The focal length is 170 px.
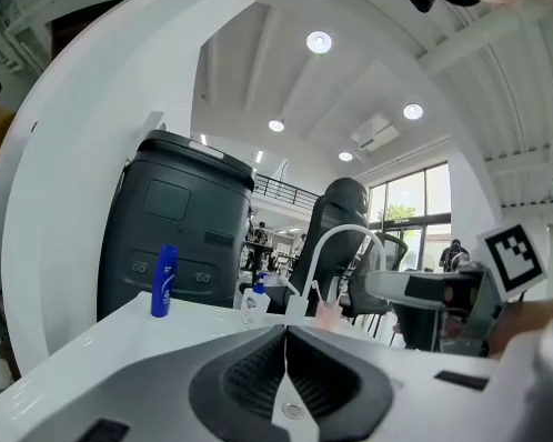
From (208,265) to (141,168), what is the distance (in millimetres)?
445

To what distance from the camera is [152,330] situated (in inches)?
10.28

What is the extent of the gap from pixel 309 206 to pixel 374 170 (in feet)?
9.482

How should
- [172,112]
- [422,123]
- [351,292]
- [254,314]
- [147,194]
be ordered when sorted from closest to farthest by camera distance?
1. [254,314]
2. [147,194]
3. [351,292]
4. [172,112]
5. [422,123]

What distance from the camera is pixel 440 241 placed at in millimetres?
3446

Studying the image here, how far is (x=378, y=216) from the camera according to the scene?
18.891 feet

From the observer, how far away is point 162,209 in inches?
21.23

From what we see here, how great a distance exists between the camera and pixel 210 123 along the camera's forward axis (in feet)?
18.125

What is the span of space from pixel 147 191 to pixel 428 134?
6.314 meters

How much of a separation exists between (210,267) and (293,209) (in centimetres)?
599.5

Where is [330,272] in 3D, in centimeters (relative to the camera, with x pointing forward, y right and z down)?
(80.4, 27.6, 26.2)

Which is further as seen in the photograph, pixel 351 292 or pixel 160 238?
pixel 351 292

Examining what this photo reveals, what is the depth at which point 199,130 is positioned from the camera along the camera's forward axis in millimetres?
5642

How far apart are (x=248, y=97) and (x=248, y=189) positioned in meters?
5.736

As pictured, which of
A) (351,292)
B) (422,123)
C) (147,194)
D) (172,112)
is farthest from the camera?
(422,123)

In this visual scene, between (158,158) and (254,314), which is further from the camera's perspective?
(158,158)

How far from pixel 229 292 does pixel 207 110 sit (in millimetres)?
6559

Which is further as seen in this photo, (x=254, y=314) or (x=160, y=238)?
(x=160, y=238)

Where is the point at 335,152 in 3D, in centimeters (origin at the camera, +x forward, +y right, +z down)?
(620.4, 227.7, -271.6)

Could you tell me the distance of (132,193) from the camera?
499 millimetres

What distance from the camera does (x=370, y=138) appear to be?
4812mm

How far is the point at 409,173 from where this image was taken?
4864 mm

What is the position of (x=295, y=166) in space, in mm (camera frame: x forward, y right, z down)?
(6418, 736, -2146)
